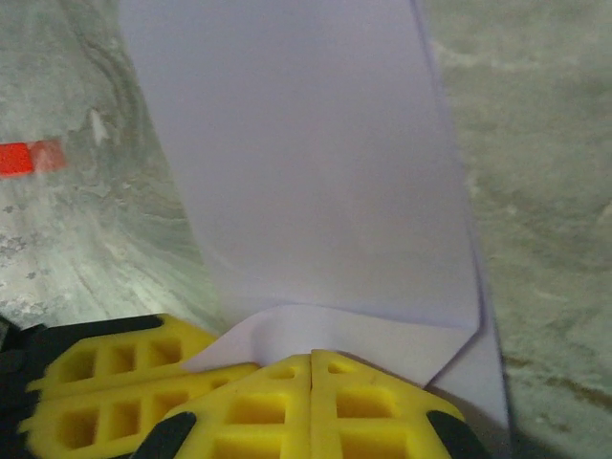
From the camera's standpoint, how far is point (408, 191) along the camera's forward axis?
6.9 cm

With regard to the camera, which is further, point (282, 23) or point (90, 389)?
point (90, 389)

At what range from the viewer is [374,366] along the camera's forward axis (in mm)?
84

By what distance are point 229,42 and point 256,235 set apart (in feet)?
0.172

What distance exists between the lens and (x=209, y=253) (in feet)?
0.445

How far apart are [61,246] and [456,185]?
1.389 feet

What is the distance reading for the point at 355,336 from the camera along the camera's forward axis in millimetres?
88

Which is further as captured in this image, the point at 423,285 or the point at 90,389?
the point at 90,389

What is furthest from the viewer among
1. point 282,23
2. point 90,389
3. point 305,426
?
point 90,389

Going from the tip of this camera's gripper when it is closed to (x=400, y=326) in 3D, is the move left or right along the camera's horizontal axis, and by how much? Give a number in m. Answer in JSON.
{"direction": "right", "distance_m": 0.018}

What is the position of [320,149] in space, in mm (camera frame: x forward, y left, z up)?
(82, -3, 18)

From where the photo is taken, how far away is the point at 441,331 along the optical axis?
7.1 centimetres

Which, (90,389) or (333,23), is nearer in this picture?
(333,23)

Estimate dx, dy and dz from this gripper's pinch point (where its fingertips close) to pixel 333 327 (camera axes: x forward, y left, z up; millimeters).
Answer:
(1, -5, 11)

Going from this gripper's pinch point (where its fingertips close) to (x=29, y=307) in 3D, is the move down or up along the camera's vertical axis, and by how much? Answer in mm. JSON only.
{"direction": "down", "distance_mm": 93}

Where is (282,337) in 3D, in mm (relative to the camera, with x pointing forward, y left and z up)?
(110, 7, -32)

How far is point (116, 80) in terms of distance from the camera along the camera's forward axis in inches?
6.22

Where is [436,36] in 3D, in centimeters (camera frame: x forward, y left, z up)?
(5.8, -2.0, 3.0)

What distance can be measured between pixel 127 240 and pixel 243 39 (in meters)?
0.151

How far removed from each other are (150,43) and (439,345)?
5.08 inches

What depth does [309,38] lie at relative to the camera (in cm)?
7.6

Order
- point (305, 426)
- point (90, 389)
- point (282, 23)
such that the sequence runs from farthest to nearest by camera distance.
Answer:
point (90, 389), point (282, 23), point (305, 426)

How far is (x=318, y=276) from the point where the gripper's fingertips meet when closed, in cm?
2.4

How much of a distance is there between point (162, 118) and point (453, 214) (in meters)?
0.112

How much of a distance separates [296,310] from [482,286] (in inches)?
2.12

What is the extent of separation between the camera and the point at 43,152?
32.0cm

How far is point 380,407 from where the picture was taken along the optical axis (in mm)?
72
